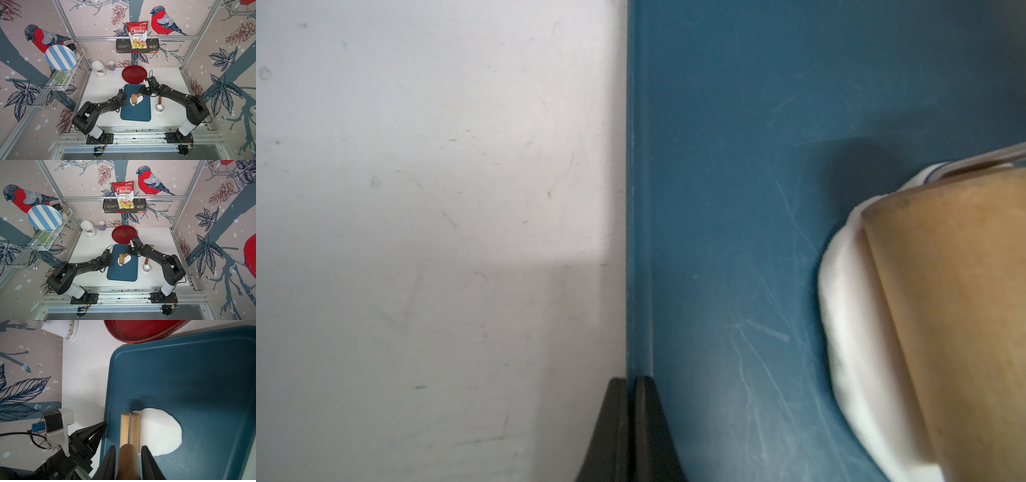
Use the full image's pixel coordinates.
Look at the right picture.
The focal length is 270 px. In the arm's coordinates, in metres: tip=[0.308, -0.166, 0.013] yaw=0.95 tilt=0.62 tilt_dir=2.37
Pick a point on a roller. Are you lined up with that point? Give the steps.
Roller: pixel (956, 314)
Spot straight below the gripper: (636, 389)
Offset right in the picture ≈ 0.084 m
Offset up in the picture ≈ 0.027 m
Picture right, in the arm's axes = (cos(yaw), sin(yaw)) = (cos(0.95), sin(0.95)) = (0.582, 0.813)
Picture up, in the arm's axes = (-sin(yaw), cos(yaw)) = (-0.813, 0.582)
Move = offset right * picture right + offset up * picture up = 0.084 * (0.582, 0.813) + 0.027 * (-0.813, 0.582) = (0.027, 0.084) m
Goal = tip + move = (0.308, -0.166) + (0.027, 0.084) = (0.335, -0.082) m
Length of the move = sqrt(0.027^2 + 0.084^2) = 0.088 m
Lined up (within 0.02 m)? 0.088 >= 0.02, so no
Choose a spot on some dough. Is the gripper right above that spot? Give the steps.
Dough: pixel (848, 333)
Spot straight below the gripper: (636, 389)
Offset right in the picture ≈ 0.073 m
Offset up in the picture ≈ 0.019 m
Picture right, in the arm's axes = (cos(yaw), sin(yaw)) = (cos(0.95), sin(0.95)) = (0.582, 0.813)
Picture up, in the arm's axes = (-sin(yaw), cos(yaw)) = (-0.813, 0.582)
Move = offset right * picture right + offset up * picture up = 0.073 * (0.582, 0.813) + 0.019 * (-0.813, 0.582) = (0.027, 0.070) m
Goal = tip + move = (0.308, -0.166) + (0.027, 0.070) = (0.335, -0.096) m
Length of the move = sqrt(0.027^2 + 0.070^2) = 0.075 m
Lined up (within 0.02 m)? 0.075 >= 0.02, so no
